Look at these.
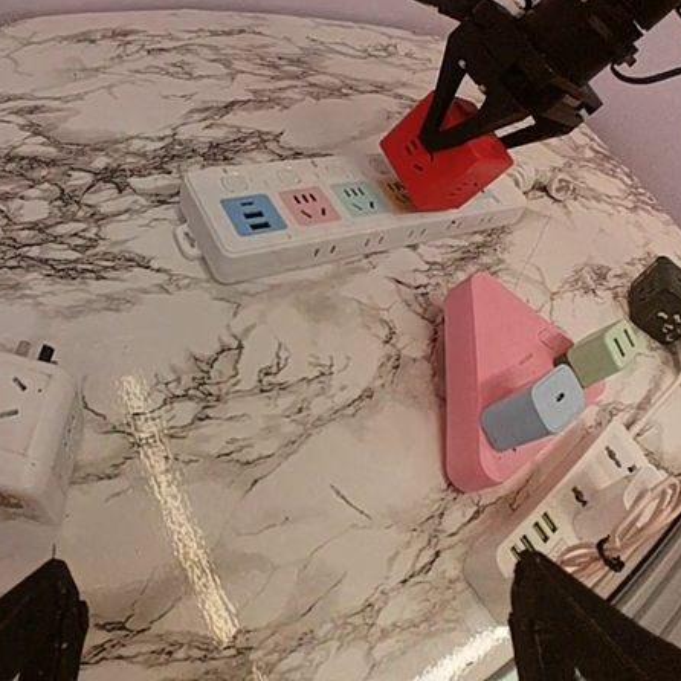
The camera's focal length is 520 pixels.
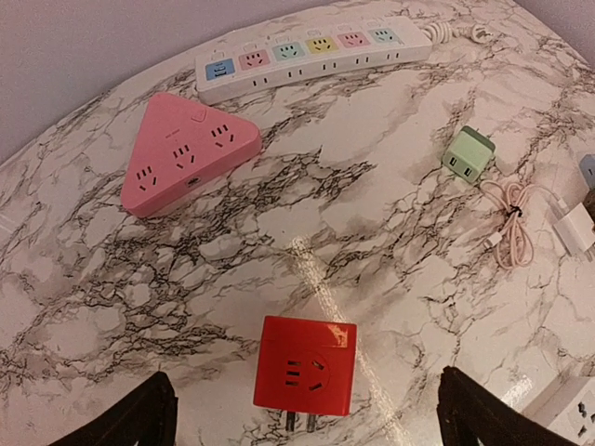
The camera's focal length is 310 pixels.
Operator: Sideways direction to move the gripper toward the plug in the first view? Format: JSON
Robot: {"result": "right"}
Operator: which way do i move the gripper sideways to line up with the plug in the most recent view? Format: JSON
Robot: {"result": "right"}
